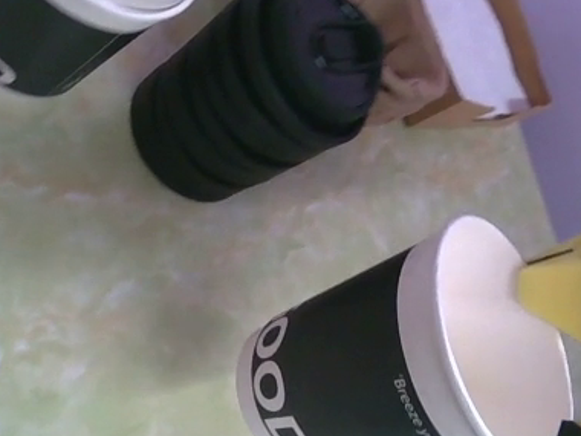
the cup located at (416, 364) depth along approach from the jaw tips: 0.071 m
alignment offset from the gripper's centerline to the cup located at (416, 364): right: 0.048 m, down: 0.055 m
